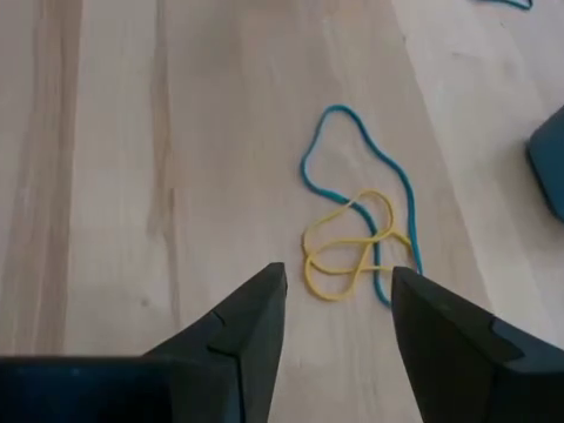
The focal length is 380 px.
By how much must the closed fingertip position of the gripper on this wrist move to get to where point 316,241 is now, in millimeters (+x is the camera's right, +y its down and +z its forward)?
(3, -2, 109)

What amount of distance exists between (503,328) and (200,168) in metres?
0.177

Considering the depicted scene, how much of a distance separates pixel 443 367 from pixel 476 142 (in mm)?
262

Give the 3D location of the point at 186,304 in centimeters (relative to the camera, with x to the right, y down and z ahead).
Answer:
(-4.5, 4.5, 18.4)

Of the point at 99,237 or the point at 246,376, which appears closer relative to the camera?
the point at 246,376

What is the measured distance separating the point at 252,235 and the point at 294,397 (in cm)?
8.4

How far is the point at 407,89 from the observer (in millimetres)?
289

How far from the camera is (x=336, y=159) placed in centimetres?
24.4

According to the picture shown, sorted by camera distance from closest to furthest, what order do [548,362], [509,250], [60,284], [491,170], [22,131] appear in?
1. [548,362]
2. [60,284]
3. [22,131]
4. [509,250]
5. [491,170]

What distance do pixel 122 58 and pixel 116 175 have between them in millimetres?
78

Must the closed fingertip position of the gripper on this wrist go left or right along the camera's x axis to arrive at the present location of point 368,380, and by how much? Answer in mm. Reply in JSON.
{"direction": "right", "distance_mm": 27}

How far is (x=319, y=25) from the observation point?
289 mm

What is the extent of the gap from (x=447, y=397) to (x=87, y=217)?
17.4 cm

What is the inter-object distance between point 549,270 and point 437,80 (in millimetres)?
169

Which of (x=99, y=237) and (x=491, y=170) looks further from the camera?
(x=491, y=170)

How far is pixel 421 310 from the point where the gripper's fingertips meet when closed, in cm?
3.0

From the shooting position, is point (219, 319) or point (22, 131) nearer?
point (219, 319)

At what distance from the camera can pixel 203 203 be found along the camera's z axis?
0.680 feet

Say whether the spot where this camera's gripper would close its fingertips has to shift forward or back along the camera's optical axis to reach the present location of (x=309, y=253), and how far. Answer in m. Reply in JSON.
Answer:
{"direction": "forward", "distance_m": 0.104}

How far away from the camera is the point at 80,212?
188 mm

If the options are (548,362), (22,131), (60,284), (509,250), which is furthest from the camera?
(509,250)

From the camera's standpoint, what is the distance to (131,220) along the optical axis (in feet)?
0.633

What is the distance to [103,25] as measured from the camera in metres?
0.235

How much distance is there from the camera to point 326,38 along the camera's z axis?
28.6cm

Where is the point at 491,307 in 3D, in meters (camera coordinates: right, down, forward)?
(0.133, 0.061, 0.232)

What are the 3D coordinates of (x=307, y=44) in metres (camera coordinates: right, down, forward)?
(0.019, -0.122, 0.277)

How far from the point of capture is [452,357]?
6.9 centimetres
